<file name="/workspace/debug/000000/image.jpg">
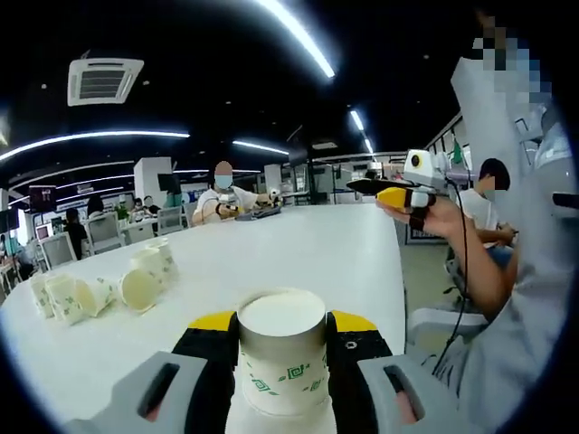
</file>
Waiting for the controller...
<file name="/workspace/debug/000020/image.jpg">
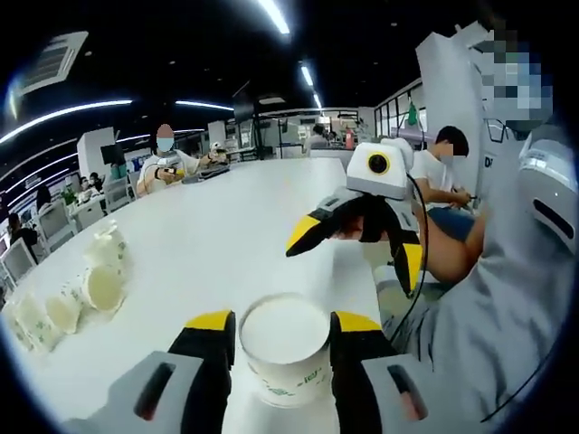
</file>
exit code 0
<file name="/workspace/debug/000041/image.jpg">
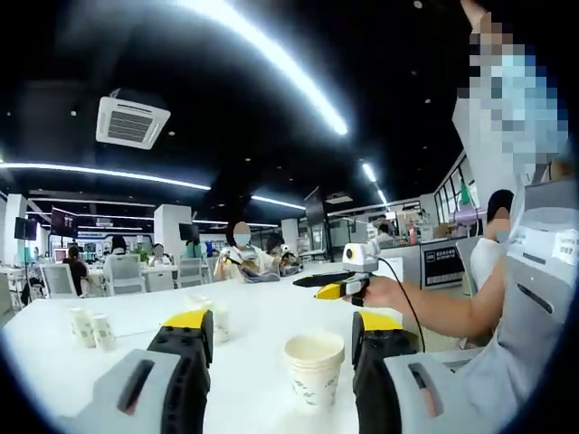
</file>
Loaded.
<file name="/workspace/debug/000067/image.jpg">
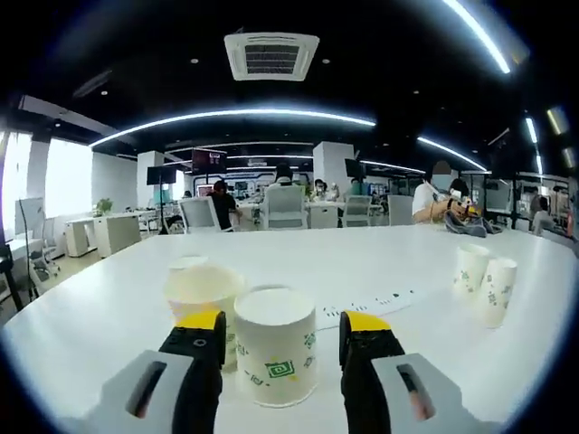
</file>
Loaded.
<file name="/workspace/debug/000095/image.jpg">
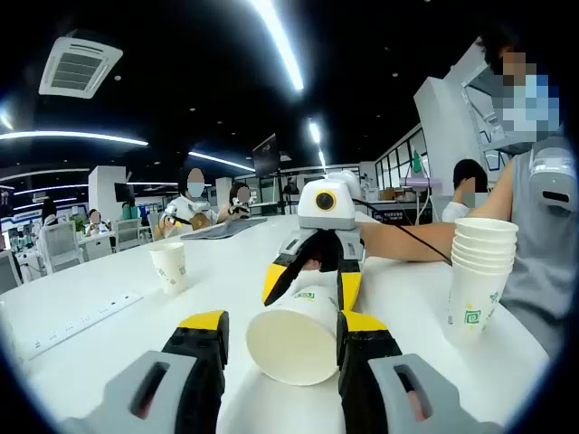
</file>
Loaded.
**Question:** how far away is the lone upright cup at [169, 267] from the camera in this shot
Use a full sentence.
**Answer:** The lone upright cup at [169, 267] sits 0.27m from the camera.

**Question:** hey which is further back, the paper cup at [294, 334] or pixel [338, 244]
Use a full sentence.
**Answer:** Between the paper cup at [294, 334] and pixel [338, 244], the more distant from the lens is pixel [338, 244].

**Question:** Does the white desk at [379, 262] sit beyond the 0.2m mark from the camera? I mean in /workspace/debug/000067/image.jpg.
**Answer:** yes

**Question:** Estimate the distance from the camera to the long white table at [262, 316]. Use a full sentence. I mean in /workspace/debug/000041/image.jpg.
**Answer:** Seen from the camera, the long white table at [262, 316] lies at a depth of 0.56m.

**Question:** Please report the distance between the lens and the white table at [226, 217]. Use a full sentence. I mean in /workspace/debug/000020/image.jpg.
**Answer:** The depth of the white table at [226, 217] is 0.48m.

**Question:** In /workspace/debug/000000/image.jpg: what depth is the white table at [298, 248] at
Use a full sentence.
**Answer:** The camera's distance to the white table at [298, 248] comes out to 0.54m.

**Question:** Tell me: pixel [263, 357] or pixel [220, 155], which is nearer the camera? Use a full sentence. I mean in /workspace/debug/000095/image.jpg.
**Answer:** Checking pixel [263, 357] against pixel [220, 155], the one with less depth is pixel [263, 357].

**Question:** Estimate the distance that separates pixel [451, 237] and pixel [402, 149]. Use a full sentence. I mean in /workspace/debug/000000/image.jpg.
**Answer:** From pixel [451, 237] to pixel [402, 149] it is 6.19m.

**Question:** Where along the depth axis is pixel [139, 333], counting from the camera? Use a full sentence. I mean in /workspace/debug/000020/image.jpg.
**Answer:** The estimated depth of pixel [139, 333] from the camera is 0.16m.

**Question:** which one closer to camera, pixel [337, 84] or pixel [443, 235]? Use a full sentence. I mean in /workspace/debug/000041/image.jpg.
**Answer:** Between pixel [337, 84] and pixel [443, 235], the lens is nearest to pixel [337, 84].

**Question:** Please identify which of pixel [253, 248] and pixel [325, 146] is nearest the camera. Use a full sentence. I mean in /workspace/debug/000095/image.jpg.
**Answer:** Depth-wise, of pixel [253, 248] and pixel [325, 146], the nearer is pixel [253, 248].

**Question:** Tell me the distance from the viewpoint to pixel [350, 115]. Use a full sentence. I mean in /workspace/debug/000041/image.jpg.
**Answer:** Pixel [350, 115] lies at roughly 2.40m from the camera.

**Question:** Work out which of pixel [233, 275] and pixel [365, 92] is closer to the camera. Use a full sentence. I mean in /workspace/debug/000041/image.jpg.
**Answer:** Between pixel [233, 275] and pixel [365, 92], the lens is nearest to pixel [233, 275].

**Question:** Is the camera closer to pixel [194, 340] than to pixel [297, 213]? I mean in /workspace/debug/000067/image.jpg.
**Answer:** yes

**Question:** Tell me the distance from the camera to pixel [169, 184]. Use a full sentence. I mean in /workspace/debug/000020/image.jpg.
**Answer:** The estimated depth of pixel [169, 184] from the camera is 1.15m.

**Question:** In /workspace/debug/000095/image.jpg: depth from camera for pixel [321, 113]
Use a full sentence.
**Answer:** The camera sees pixel [321, 113] at a depth of 3.33m.

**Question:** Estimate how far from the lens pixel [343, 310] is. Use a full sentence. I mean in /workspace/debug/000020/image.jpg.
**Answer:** The picture puts pixel [343, 310] at a depth of 0.20m.

